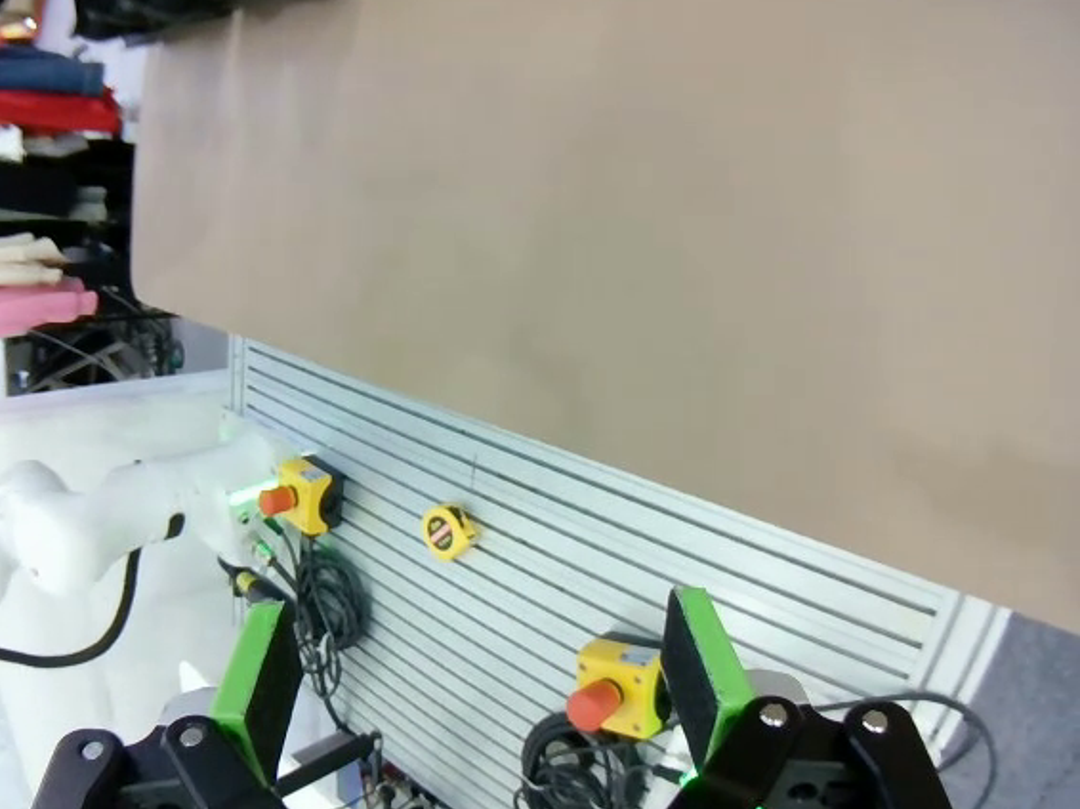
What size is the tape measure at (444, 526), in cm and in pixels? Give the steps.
Actual size ≈ 5.5 cm
Edge pixels: (434, 510), (461, 552)
Size in pixels = √((461 − 434)² + (552 − 510)²) = 50 px
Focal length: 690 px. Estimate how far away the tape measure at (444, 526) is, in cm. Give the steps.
Distance from the camera = focal length × actual size / size in pixels = 690 × 5.5 / 50 = 75.9 cm
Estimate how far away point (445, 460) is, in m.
0.762
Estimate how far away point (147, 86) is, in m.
0.869
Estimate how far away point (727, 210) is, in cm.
37.6
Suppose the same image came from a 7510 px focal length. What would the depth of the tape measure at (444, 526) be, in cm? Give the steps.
Distance from the camera = focal length × actual size / size in pixels = 7510 × 5.5 / 50 = 826.1 cm
